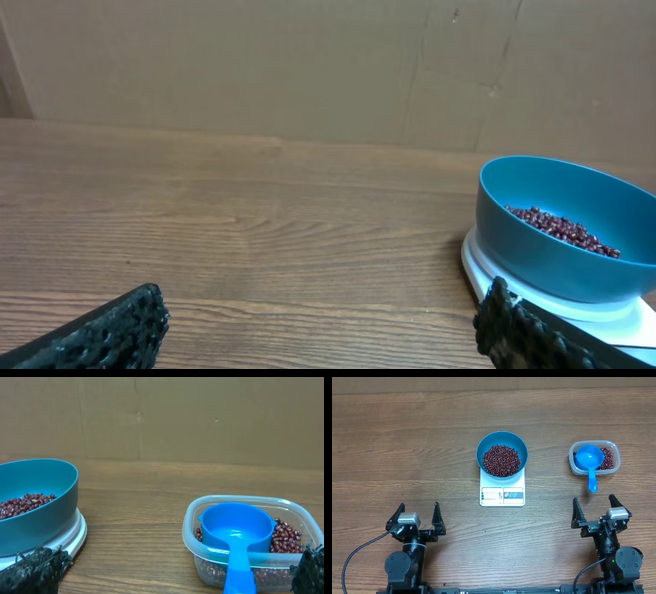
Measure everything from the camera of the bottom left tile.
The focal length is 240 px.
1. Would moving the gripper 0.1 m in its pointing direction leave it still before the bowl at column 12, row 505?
yes
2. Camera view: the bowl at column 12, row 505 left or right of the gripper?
left
